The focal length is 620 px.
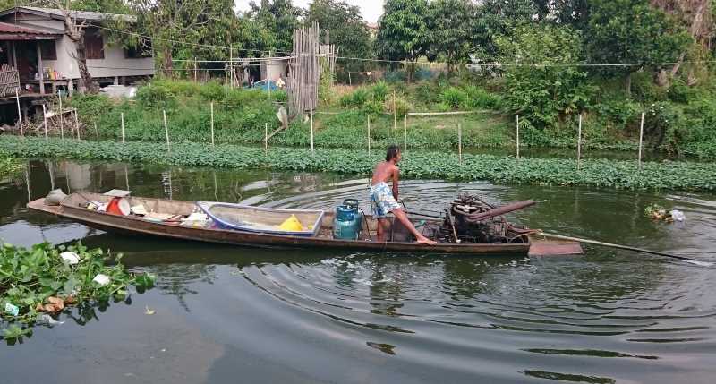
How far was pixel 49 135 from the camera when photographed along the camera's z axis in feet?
76.8

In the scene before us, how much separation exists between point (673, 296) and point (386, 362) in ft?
12.7

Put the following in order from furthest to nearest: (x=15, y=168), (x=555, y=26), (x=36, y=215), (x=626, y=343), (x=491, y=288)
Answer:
(x=555, y=26) → (x=15, y=168) → (x=36, y=215) → (x=491, y=288) → (x=626, y=343)

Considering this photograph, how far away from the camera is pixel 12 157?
57.1 feet

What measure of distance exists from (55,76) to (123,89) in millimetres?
2663

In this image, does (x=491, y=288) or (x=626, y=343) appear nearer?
(x=626, y=343)

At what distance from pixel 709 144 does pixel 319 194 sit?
11738 mm

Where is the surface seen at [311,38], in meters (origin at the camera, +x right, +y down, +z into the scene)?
(-1.56, -5.22, 21.12)

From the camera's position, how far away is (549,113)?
20125mm

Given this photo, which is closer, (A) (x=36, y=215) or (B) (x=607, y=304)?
(B) (x=607, y=304)

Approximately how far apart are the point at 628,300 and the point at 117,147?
651 inches

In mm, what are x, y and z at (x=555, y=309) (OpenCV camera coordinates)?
(2386, 1417, 7527)

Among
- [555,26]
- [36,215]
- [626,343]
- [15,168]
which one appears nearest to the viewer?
[626,343]

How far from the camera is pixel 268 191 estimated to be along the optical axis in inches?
561

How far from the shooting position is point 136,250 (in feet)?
33.6

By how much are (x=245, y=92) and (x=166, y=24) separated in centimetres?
524

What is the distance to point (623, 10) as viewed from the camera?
60.2ft

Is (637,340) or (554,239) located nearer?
(637,340)

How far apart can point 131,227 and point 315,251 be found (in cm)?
303

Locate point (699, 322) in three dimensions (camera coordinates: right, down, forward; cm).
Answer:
(388, 148, 707)

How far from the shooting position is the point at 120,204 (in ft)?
34.6

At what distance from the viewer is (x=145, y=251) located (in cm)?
1016

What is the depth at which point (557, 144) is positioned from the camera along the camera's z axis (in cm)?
1972
